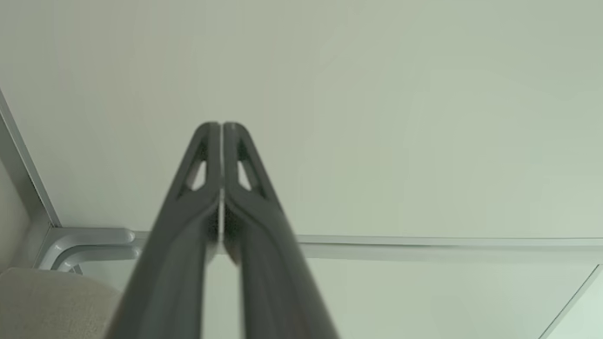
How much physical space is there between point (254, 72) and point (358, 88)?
6.34 inches

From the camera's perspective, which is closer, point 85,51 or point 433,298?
point 85,51

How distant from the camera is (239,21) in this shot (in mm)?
573

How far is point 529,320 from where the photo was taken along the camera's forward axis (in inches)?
46.13

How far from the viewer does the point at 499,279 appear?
104.1cm

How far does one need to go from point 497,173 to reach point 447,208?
11.1cm

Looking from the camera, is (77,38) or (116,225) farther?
(116,225)

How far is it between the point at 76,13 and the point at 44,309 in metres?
0.427

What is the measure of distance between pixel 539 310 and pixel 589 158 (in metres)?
0.498

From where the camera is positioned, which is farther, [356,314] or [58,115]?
[356,314]

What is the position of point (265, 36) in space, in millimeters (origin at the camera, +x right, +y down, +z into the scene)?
(-47, -193, 595)

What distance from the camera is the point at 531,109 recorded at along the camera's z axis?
70.9 centimetres

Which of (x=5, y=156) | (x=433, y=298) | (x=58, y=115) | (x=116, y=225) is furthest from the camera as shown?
(x=433, y=298)

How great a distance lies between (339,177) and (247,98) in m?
0.242

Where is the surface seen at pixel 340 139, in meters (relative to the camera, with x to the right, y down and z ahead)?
(0.066, -0.053, 0.742)

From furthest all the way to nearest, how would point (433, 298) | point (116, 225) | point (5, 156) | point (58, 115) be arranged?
point (433, 298), point (116, 225), point (5, 156), point (58, 115)

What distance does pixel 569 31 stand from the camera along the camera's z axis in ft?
2.011

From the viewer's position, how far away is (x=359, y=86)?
2.186 feet

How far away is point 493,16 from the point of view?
0.591 meters

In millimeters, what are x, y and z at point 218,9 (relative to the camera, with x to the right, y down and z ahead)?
(-110, -224, 558)

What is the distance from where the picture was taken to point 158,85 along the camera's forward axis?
63.7cm

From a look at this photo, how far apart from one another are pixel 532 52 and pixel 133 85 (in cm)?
58.1

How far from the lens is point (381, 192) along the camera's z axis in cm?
84.0
